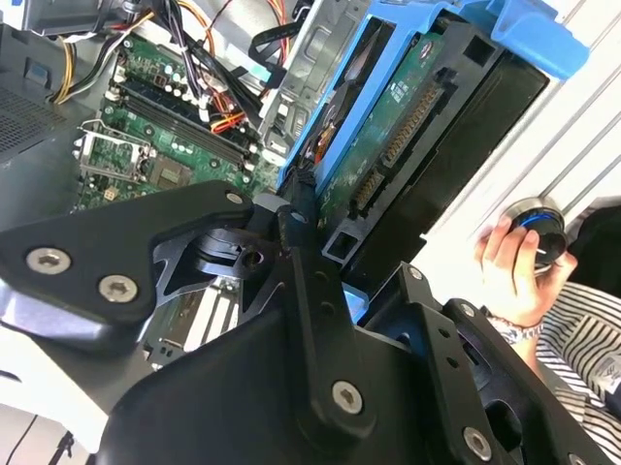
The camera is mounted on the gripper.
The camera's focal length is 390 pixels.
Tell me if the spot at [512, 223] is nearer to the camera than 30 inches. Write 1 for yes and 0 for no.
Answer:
1
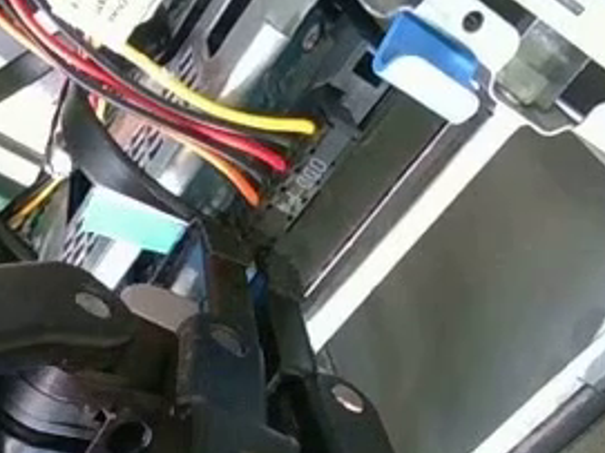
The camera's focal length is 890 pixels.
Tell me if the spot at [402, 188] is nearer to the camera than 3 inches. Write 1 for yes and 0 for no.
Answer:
0
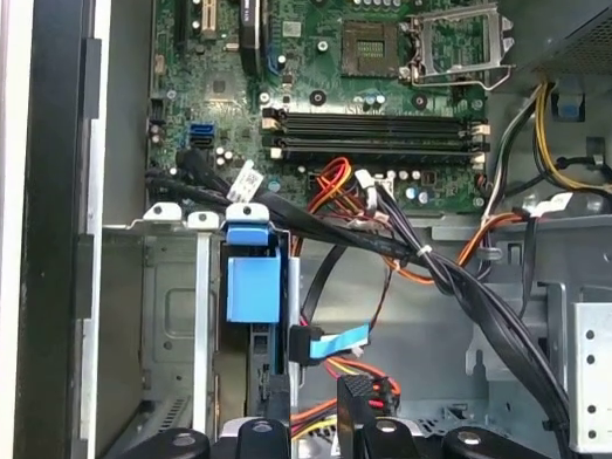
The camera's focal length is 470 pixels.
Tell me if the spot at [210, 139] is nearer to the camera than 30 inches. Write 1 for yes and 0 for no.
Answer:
1
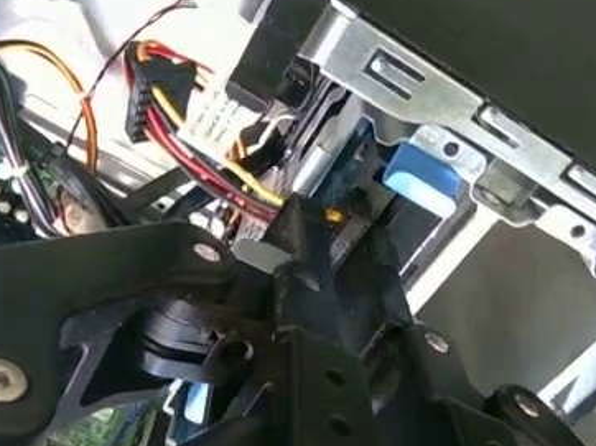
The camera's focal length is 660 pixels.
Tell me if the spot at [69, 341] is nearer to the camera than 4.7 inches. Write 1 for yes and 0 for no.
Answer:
1
